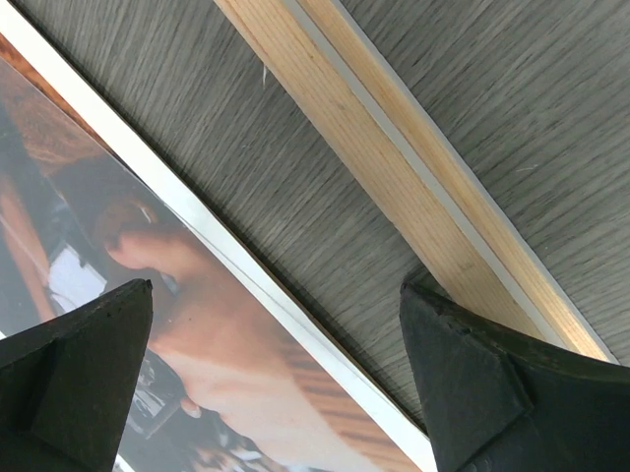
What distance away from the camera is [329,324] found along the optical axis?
0.178m

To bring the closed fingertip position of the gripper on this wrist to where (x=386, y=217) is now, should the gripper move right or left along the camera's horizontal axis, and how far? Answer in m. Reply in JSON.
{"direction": "right", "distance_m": 0.037}

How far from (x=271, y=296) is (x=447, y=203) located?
0.284 ft

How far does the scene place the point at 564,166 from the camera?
116 mm

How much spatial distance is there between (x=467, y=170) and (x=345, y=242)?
5.0cm

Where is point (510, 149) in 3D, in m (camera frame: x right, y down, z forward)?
(0.053, -0.023, 0.119)

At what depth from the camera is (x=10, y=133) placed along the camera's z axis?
20.7cm

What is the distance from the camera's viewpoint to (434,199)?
4.91 inches

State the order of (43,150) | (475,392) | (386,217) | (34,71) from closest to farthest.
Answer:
(475,392), (386,217), (34,71), (43,150)

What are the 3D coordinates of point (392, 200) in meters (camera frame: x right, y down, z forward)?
(0.023, -0.011, 0.132)

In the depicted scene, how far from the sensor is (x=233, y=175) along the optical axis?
0.536ft

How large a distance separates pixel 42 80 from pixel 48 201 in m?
0.069

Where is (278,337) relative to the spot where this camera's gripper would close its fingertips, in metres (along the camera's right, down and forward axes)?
(-0.003, 0.027, 0.042)

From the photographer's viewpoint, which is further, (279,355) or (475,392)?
(279,355)

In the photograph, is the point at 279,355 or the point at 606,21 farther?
the point at 279,355

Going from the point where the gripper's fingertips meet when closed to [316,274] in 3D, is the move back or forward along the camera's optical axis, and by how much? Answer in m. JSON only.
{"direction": "forward", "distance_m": 0.020}

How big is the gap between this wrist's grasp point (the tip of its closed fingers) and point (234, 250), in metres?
0.037

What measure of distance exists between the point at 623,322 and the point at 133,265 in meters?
0.202

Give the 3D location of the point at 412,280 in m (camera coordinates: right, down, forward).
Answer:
(0.034, 0.016, 0.151)

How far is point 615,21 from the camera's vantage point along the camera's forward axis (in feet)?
0.322

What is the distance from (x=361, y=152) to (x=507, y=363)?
0.233ft

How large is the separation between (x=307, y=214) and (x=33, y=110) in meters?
0.144

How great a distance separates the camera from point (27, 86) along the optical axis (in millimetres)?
185

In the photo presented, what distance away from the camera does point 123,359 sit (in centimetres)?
11.7

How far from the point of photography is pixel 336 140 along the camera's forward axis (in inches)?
5.18

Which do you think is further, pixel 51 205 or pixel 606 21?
pixel 51 205

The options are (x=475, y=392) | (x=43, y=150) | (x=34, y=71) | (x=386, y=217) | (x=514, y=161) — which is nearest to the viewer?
(x=475, y=392)
